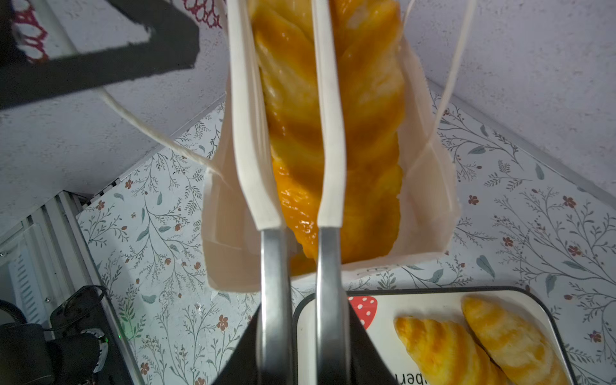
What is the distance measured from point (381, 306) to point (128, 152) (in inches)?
23.68

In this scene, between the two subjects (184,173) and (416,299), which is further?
(184,173)

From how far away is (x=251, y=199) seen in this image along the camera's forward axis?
0.218 feet

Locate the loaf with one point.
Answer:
(366, 133)

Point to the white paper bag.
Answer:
(427, 213)

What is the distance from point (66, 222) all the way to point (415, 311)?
66.0cm

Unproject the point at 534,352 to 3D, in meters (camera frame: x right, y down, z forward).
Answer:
(0.267, 0.181, 0.251)

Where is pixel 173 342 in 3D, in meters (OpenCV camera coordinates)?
(-0.207, 0.228, 0.337)

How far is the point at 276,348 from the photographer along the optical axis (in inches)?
2.39

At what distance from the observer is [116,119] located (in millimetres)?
440

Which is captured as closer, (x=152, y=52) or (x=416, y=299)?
(x=152, y=52)

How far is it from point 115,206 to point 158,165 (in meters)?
0.108

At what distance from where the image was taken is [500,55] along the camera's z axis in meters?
0.365

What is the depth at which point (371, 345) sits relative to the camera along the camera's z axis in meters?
0.070

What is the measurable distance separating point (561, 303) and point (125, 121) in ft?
2.667

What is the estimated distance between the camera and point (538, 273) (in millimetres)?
323

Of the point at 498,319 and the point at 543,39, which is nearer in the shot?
the point at 498,319

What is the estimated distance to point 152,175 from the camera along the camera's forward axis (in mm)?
448

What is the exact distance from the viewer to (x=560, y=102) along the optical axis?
1.141 ft
